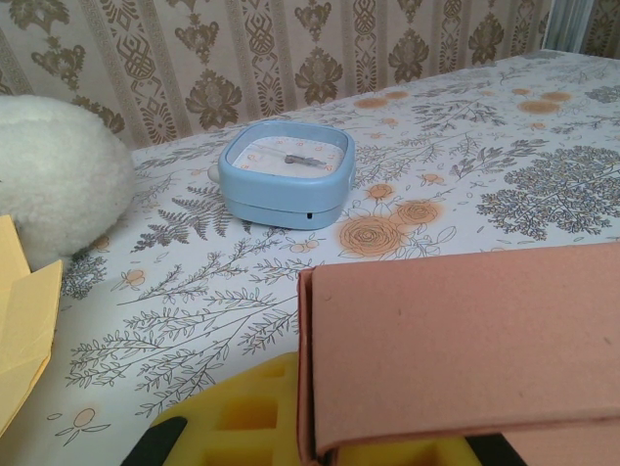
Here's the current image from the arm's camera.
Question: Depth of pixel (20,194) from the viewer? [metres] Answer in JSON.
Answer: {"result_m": 0.205}

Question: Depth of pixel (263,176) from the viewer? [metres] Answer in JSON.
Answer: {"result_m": 0.240}

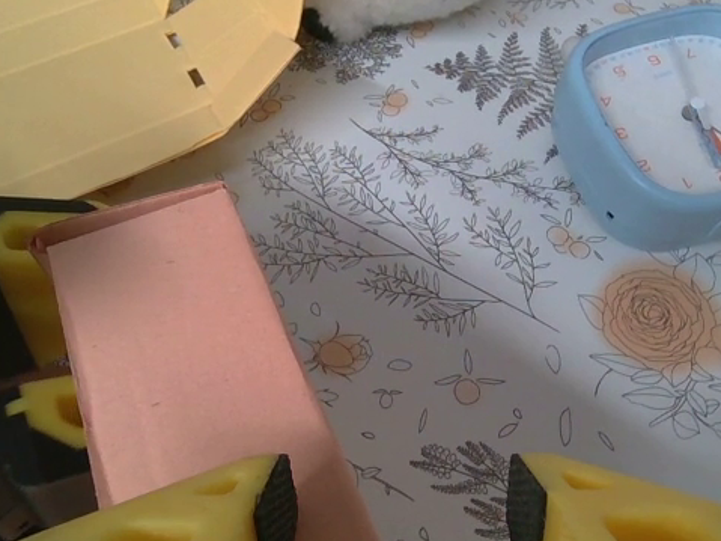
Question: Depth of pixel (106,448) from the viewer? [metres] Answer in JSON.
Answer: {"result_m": 0.101}

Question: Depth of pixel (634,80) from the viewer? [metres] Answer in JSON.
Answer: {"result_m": 0.230}

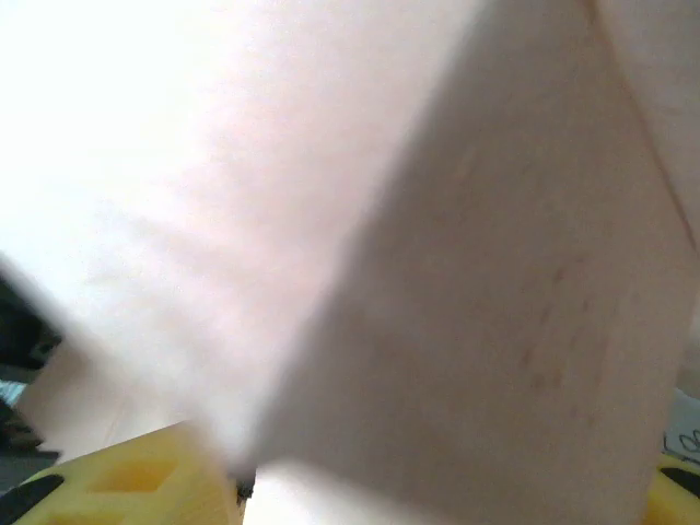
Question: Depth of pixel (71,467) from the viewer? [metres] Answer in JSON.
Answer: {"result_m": 0.065}

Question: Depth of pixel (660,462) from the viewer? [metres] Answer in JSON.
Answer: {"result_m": 0.064}

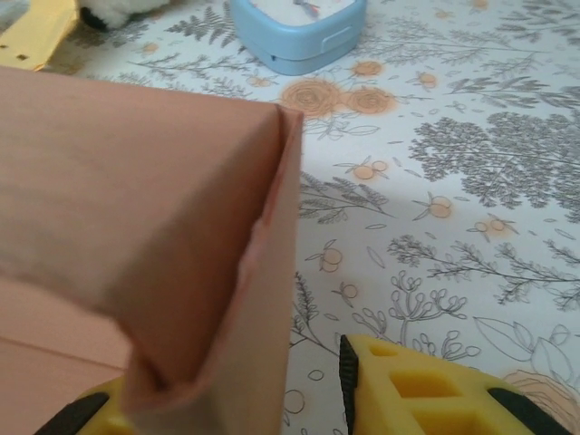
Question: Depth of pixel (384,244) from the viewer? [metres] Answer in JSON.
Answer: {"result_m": 0.184}

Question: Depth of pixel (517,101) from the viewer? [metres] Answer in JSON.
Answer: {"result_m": 0.243}

